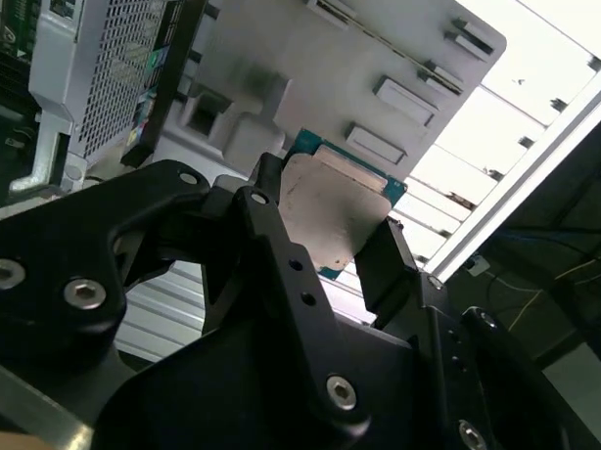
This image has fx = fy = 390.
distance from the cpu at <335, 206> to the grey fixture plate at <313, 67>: 9 inches
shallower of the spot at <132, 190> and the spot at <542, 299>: the spot at <132, 190>
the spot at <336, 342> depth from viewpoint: 3 inches
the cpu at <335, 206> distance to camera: 6 inches
